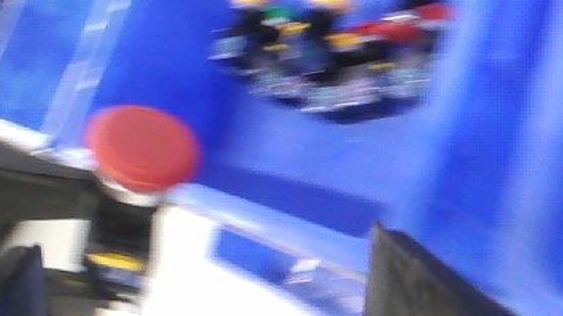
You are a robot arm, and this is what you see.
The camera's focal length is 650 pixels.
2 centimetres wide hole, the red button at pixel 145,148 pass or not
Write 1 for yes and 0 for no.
0
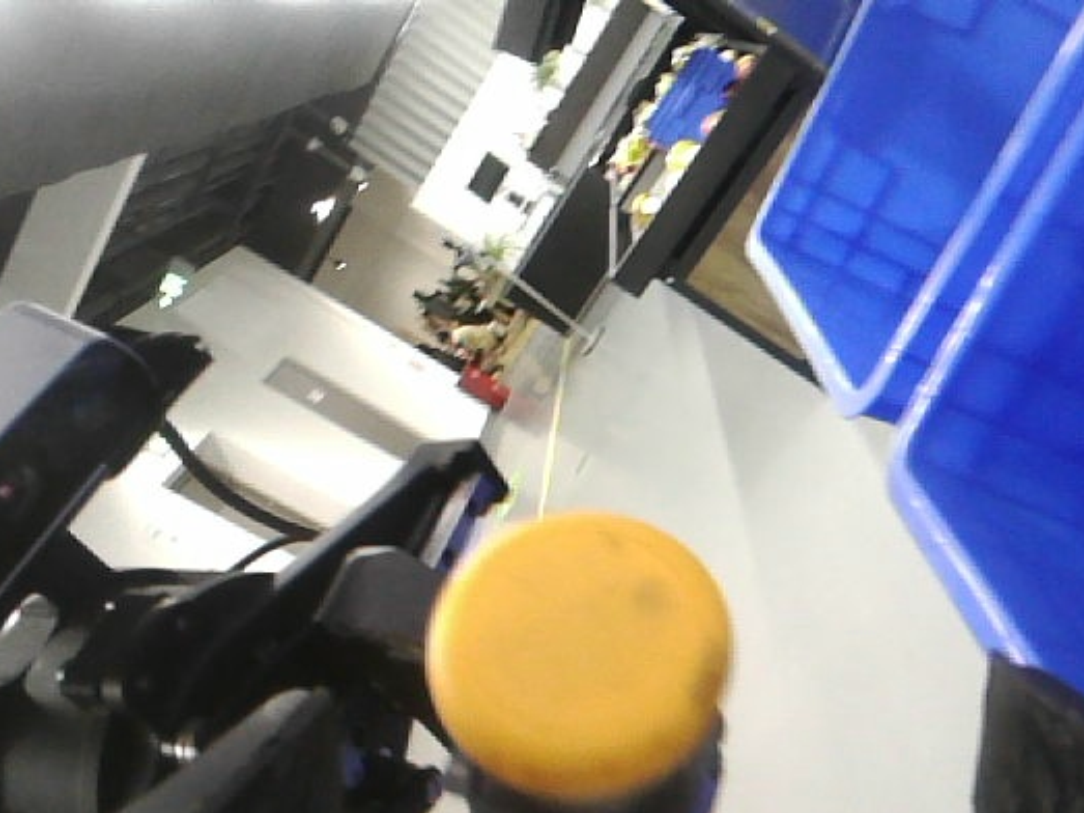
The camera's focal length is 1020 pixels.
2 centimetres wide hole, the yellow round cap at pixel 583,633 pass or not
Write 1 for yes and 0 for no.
0
